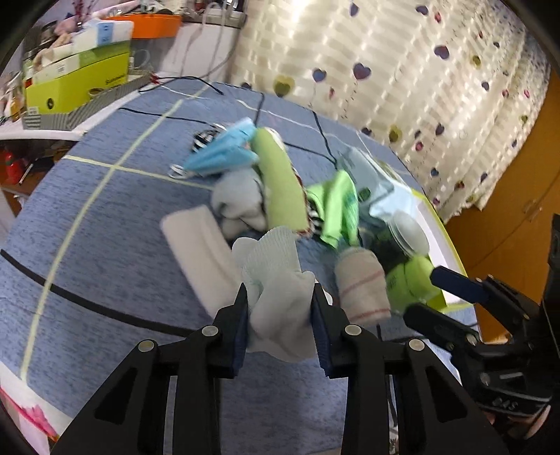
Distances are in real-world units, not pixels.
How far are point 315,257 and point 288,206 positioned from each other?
0.070 meters

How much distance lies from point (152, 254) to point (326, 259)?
0.176 m

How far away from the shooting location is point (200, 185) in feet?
0.753

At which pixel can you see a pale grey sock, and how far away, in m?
(237,202), 0.187 m

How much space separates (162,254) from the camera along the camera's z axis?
0.165 m

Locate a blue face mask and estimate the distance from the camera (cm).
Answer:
[224, 154], 17.8 cm

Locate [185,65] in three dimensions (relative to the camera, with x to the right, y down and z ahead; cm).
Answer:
(-31.8, -58.1, 51.4)

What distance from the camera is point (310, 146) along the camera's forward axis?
1.305 feet

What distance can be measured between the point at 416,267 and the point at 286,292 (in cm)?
17.7

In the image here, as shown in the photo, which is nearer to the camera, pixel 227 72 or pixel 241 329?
pixel 241 329

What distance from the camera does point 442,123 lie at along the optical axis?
2.126ft

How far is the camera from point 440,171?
80.9 centimetres

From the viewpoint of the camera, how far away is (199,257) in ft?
0.516

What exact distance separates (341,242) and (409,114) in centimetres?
72.0

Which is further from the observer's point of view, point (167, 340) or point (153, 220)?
point (153, 220)

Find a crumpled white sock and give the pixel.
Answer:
(280, 298)

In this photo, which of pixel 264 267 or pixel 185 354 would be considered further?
pixel 264 267

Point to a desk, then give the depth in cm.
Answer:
(105,245), 14.5 cm

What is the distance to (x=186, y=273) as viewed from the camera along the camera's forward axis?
149mm

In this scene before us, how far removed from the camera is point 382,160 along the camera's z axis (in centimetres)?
55.0

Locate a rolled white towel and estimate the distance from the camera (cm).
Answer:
(199, 255), 15.8 cm

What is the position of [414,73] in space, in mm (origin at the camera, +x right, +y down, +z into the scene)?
(479, -567, 477)
